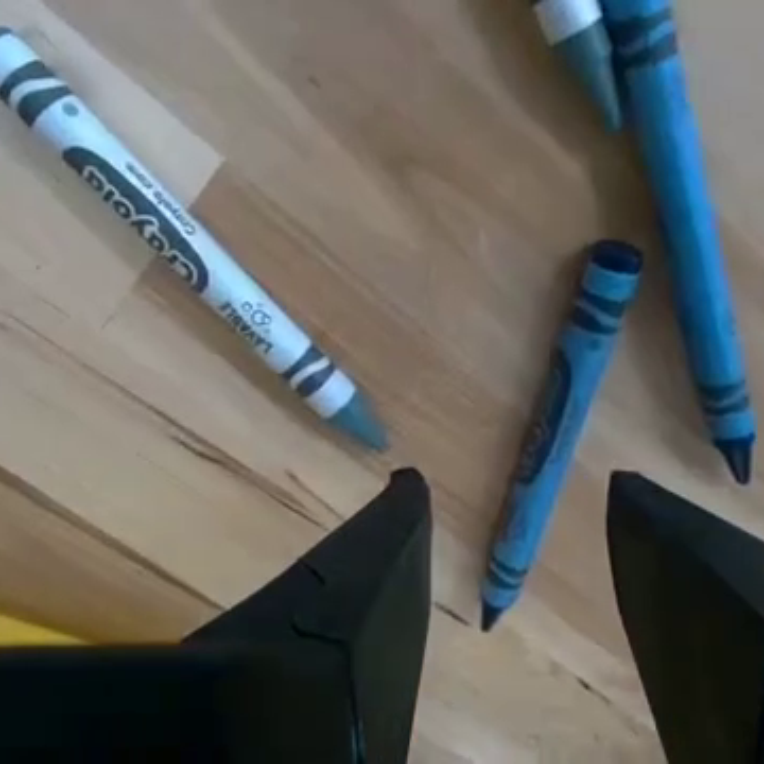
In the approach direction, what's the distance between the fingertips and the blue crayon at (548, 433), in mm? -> 23
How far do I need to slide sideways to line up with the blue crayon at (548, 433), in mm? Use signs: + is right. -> +5
